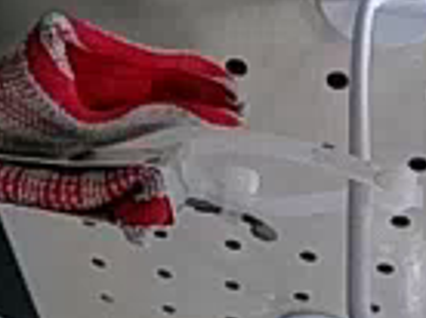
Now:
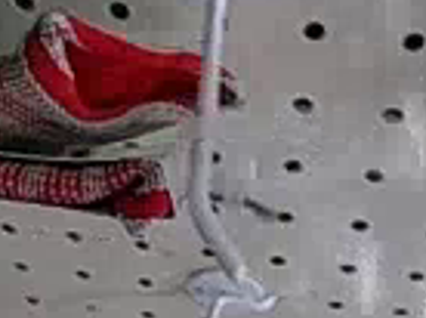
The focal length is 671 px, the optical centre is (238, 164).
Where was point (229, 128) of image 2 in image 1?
[336, 182]
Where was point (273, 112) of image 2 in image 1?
[385, 170]
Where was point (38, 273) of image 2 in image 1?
[122, 304]
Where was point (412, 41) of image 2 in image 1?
out of view
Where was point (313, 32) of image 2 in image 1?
out of view
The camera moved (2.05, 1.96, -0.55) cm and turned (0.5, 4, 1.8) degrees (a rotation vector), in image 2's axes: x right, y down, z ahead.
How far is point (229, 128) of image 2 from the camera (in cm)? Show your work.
In image 1: (336, 182)
Lens distortion: small
Corrected for the turn = (336, 182) rotated by (-0.5, -4, -1.8) degrees = (289, 185)
Disparity in x = 289 - 229 = 60 px
Pixels from centre = 289 - 238 = 51 px
Depth = (focal length · move right - pixels from centre · move ahead) / disparity = (671 · 2.05 - 51 · (-0.55)) / 60 = (1375.55 - (-28.05)) / 60 = 1403.6 / 60 = 23.4 cm
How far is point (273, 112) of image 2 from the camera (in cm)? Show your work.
In image 1: (385, 170)
Lens distortion: small
Corrected for the turn = (385, 170) rotated by (-0.5, -4, -1.8) degrees = (337, 172)
Disparity in x = 337 - 273 = 64 px
Pixels from centre = 337 - 238 = 99 px
Depth = (focal length · move right - pixels from centre · move ahead) / disparity = (671 · 2.05 - 99 · (-0.55)) / 64 = (1375.55 - (-54.45)) / 64 = 1430 / 64 = 22.3 cm
